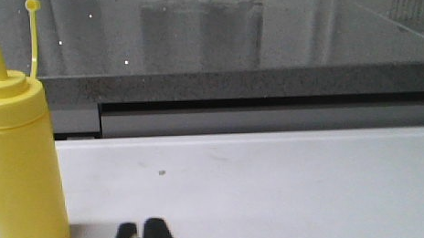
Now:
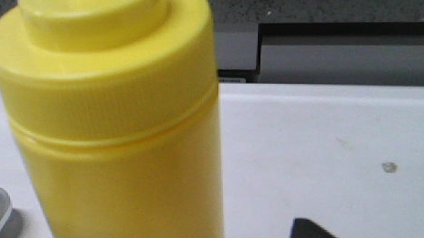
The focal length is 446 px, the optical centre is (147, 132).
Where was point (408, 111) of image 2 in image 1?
[176, 147]
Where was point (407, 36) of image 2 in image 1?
[175, 109]
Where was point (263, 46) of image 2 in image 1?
[102, 117]
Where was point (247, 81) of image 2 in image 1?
[95, 138]
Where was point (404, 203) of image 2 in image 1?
[164, 186]
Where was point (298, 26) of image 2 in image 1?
[119, 105]
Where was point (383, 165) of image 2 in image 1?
[159, 172]
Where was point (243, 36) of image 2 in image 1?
[89, 111]
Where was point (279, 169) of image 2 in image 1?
[106, 178]
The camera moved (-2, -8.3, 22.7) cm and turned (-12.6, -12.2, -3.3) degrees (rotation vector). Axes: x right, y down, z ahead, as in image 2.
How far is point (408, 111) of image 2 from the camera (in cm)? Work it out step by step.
In image 1: (176, 147)
Lens distortion: small
With the camera's turn undone = (176, 147) rotated by (12.6, 12.2, 3.3) degrees = (278, 51)
Shift in x = 278 - 408 = -130 px
Pixels from centre = 278 - 147 = 131 px
Depth = (focal length * move right - pixels from centre * move ahead) / shift = (446 * (-2) - 131 * 22.7) / (-130) = (-892 - 2973.7) / (-130) = -3865.7 / (-130) = 29.7 cm
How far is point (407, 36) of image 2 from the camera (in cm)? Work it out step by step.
In image 1: (175, 109)
Lens distortion: small
With the camera's turn undone = (175, 109) rotated by (12.6, 12.2, 3.3) degrees = (281, 9)
Shift in x = 281 - 407 = -126 px
Pixels from centre = 281 - 147 = 134 px
Depth = (focal length * move right - pixels from centre * move ahead) / shift = (446 * (-2) - 134 * 22.7) / (-126) = (-892 - 3041.8) / (-126) = -3933.8 / (-126) = 31.2 cm
